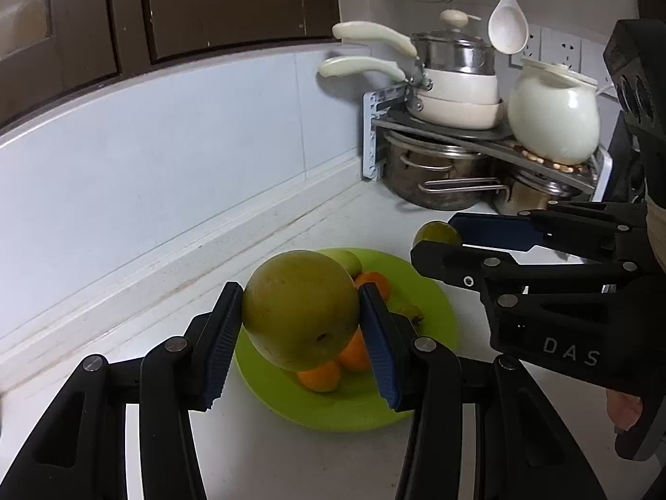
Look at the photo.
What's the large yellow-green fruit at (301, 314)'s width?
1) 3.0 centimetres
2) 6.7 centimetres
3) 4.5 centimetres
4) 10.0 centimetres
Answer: 3
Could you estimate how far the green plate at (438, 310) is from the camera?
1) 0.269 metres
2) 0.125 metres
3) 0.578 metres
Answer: 1
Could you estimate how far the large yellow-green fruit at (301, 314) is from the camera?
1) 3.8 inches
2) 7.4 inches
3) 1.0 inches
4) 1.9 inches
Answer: 1
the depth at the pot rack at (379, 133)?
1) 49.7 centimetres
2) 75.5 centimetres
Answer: 1
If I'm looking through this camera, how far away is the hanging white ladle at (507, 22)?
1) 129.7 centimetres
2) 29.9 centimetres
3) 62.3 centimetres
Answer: 2
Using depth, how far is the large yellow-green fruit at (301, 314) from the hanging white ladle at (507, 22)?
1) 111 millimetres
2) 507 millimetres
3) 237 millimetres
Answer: 2
